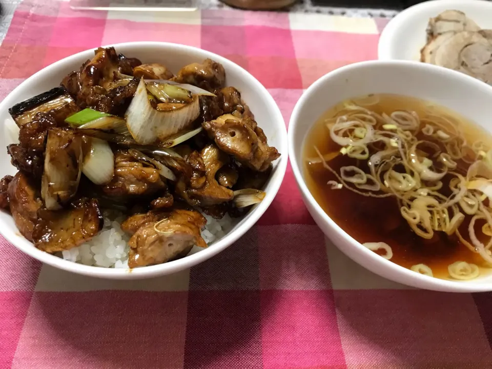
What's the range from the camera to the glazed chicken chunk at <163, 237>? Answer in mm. approximately 270 mm
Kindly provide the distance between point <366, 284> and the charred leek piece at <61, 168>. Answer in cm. approximately 18.4 cm
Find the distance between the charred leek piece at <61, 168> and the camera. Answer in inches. approximately 10.6 in
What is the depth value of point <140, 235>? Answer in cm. approximately 27.3 cm
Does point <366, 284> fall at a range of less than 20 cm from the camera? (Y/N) N
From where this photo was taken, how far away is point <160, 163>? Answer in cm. approximately 28.8 cm
